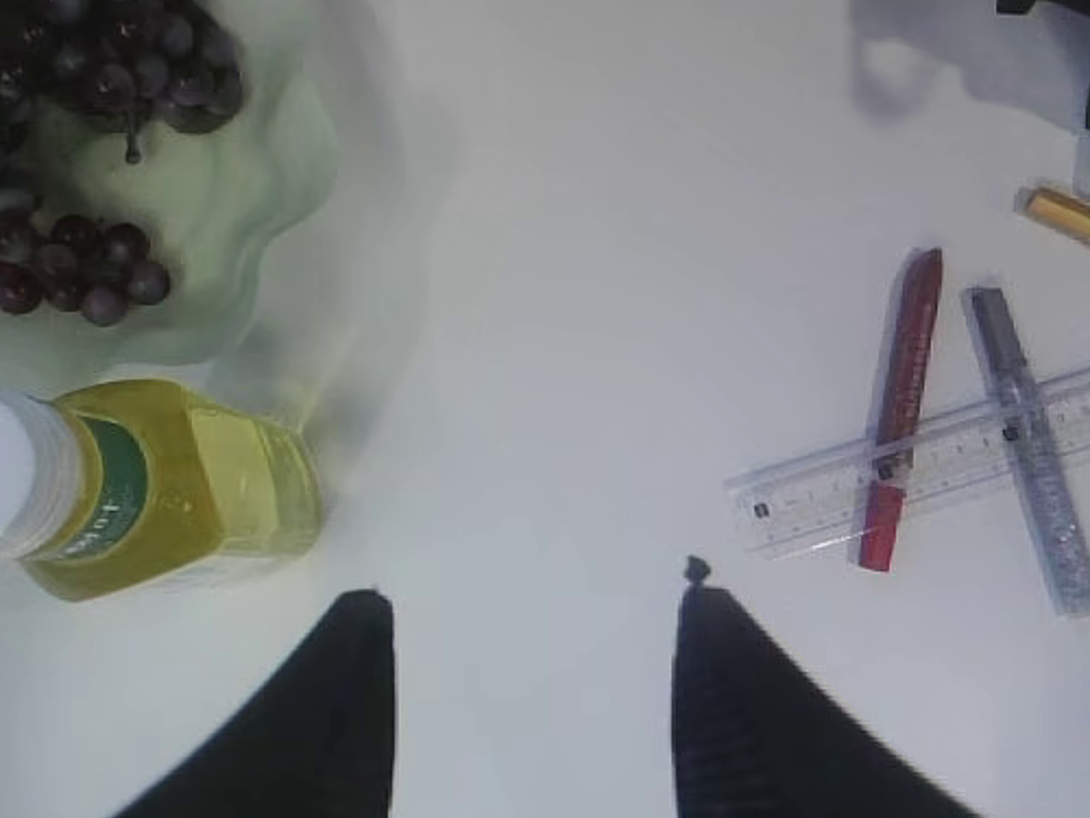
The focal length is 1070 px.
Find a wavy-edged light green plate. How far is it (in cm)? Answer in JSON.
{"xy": [214, 197], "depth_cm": 46.9}
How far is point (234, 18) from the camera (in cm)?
45.2
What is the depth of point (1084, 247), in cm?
44.2
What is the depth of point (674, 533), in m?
0.436
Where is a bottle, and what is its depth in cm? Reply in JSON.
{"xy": [116, 485], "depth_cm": 28.4}
